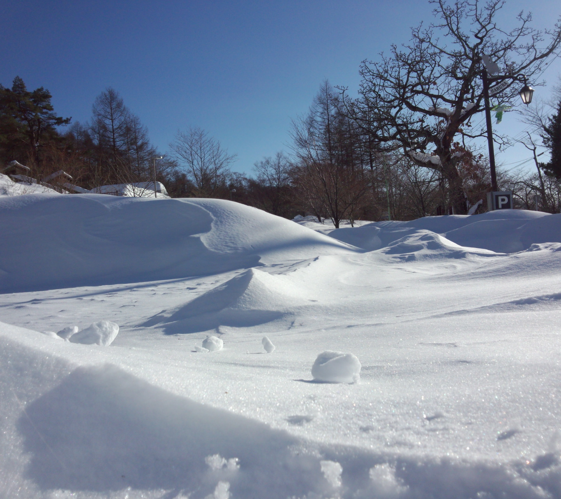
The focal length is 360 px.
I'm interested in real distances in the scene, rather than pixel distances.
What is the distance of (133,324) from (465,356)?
2403 millimetres

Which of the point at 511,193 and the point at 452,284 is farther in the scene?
the point at 511,193

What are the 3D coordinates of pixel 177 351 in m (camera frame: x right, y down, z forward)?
(-0.49, 0.49, 1.70)

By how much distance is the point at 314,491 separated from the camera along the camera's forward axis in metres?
0.54

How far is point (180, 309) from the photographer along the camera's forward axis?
9.66ft

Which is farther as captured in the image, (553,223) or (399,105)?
(399,105)

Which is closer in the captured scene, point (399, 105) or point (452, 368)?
point (452, 368)

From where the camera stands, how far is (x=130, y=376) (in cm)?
71

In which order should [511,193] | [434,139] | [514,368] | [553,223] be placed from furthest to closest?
[434,139] > [511,193] > [553,223] > [514,368]

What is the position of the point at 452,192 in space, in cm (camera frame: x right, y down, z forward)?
(619, -206, 1291)

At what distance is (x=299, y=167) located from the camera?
15.9 m

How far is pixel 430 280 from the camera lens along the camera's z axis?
3.60 metres

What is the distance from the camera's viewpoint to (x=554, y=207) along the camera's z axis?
57.0 feet

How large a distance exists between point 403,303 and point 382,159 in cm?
1295

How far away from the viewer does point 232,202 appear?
685 centimetres

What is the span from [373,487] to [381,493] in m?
0.01

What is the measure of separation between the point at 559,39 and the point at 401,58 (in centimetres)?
532

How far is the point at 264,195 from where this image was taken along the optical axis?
3108 cm

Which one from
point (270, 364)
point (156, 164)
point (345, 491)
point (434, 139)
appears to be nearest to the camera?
point (345, 491)

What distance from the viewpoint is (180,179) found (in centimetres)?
2747

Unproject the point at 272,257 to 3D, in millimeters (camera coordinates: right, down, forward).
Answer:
(-120, 120, 5387)

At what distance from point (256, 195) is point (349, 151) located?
16282 mm

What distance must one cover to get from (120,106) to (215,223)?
1056 inches
